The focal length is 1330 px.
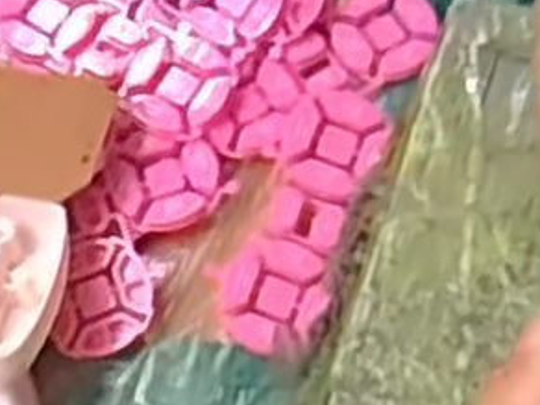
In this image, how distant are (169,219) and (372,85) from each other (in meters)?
0.070

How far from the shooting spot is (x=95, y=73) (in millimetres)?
378

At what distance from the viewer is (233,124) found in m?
0.374

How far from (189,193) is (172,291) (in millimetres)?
28

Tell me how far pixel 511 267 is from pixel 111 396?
4.31 inches

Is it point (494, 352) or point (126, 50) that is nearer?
point (494, 352)

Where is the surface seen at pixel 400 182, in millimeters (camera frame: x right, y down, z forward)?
(34, -5, 349)

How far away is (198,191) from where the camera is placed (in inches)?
14.40

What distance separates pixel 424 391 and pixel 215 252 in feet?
0.244

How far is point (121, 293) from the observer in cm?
35.6

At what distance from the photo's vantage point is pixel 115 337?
1.160ft

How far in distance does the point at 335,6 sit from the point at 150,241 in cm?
8.9

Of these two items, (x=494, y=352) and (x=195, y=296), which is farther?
(x=195, y=296)

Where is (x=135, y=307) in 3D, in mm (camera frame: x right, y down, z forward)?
(-36, 28, 354)

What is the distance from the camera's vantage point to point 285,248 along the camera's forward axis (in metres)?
0.359

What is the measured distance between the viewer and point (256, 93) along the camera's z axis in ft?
1.242

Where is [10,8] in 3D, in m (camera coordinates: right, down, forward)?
(-0.076, -0.057, 0.386)

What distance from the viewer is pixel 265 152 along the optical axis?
368mm

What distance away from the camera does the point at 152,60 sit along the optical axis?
0.376m

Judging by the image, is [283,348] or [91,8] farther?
[91,8]

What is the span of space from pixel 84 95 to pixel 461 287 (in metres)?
0.114
